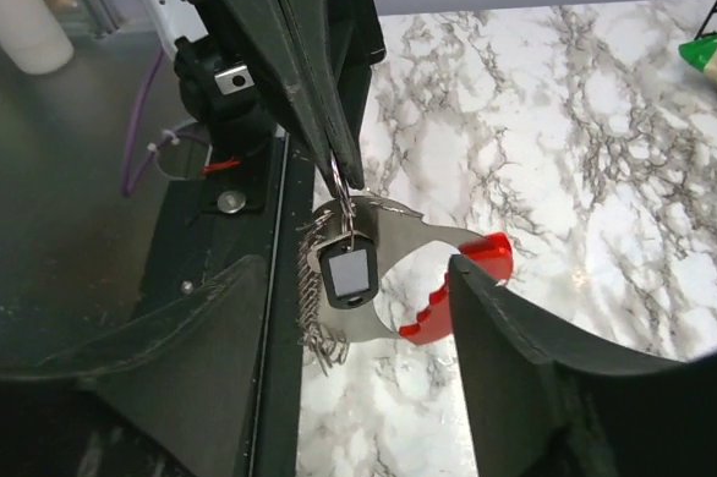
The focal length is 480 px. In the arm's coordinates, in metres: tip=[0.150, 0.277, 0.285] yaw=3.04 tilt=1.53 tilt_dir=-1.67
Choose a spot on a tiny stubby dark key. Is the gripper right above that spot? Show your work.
Tiny stubby dark key: pixel (350, 270)
Spot straight below the gripper: (376, 448)
Gap right in the picture: about -0.003 m
Gap up in the picture: about 0.014 m
Picture right, in the arm's axes = (cos(yaw), sin(yaw)) = (cos(3.04), sin(3.04)) = (-0.995, 0.101)
Picture up, in the arm's axes = (-sin(yaw), cos(yaw)) = (-0.101, -0.995)
Move = gap right * picture right + gap up * picture up = -0.003 * (-0.995, 0.101) + 0.014 * (-0.101, -0.995) = (0.002, -0.014) m
New position = tip + move = (0.150, 0.277) + (0.002, -0.014) = (0.152, 0.263) m
Distance to move = sqrt(0.002^2 + (-0.014)^2) = 0.014 m
Lined up (within 0.02 m)? 0.014 < 0.02, so yes
